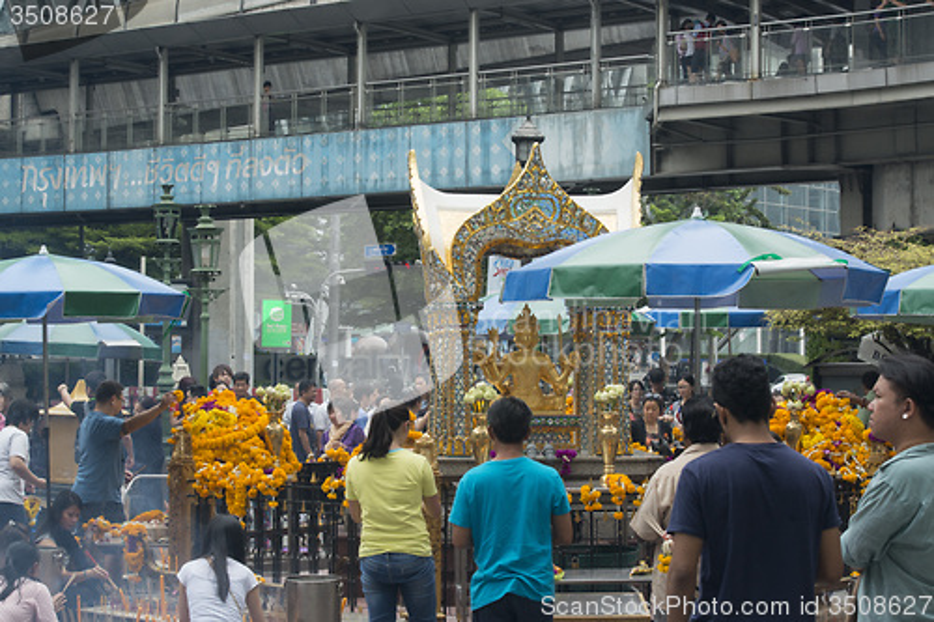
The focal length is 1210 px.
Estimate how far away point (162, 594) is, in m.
9.37
